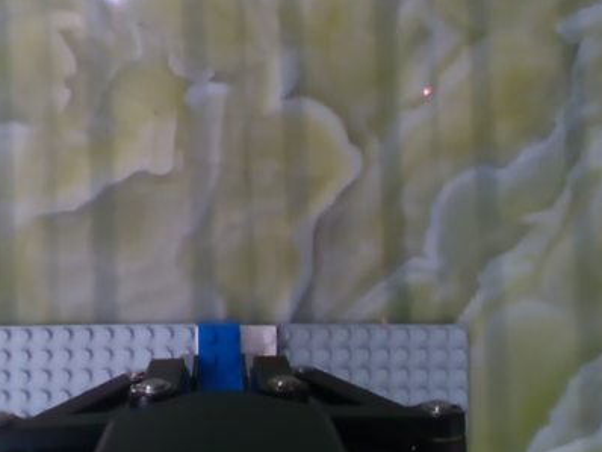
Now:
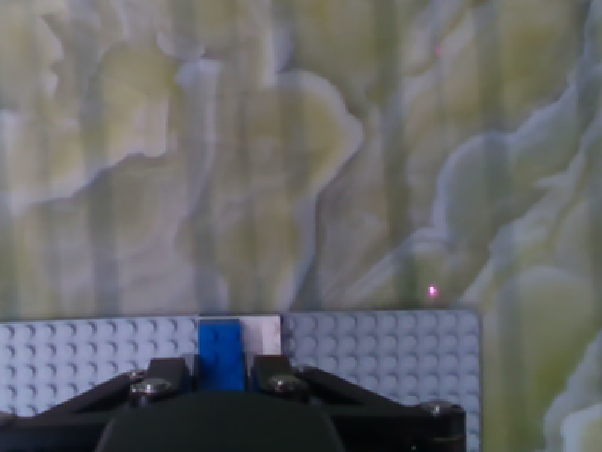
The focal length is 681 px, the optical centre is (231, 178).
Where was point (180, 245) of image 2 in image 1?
[181, 262]
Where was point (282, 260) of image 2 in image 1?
[279, 281]
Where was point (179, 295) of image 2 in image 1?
[178, 310]
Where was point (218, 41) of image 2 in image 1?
[227, 66]
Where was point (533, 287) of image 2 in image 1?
[519, 318]
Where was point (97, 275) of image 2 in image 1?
[97, 289]
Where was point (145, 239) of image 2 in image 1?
[147, 255]
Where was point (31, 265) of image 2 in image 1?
[31, 275]
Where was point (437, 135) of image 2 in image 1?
[433, 167]
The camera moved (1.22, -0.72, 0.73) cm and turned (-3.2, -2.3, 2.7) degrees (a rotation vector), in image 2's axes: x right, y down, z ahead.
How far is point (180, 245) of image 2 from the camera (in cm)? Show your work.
In image 1: (181, 262)
Lens distortion: small
Corrected for the turn = (181, 262) rotated by (3.2, 2.3, -2.7) degrees = (212, 225)
Disparity in x = 212 - 180 = 32 px
Pixels from centre = 212 - 231 = -19 px
Depth = (focal length * move right - pixels from centre * move ahead) / disparity = (681 * 1.22 - (-19) * 0.73) / 32 = (830.82 - (-13.87)) / 32 = 844.69 / 32 = 26.4 cm
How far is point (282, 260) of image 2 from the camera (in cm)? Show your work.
In image 1: (279, 281)
Lens distortion: small
Corrected for the turn = (279, 281) rotated by (3.2, 2.3, -2.7) degrees = (310, 240)
Disparity in x = 310 - 282 = 28 px
Pixels from centre = 310 - 231 = 79 px
Depth = (focal length * move right - pixels from centre * move ahead) / disparity = (681 * 1.22 - 79 * 0.73) / 28 = (830.82 - 57.67) / 28 = 773.15 / 28 = 27.6 cm
